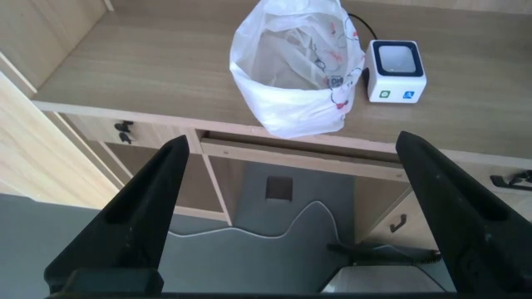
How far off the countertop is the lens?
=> 39.0 cm.
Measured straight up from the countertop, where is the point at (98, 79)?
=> 0.0 cm.
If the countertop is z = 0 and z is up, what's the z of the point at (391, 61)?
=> 6.1 cm.
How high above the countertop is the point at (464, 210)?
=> 31.1 cm.
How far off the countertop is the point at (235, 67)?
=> 10.6 cm.
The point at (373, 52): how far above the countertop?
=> 6.3 cm.
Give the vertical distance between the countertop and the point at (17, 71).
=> 4.4 cm.
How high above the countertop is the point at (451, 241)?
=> 29.9 cm.
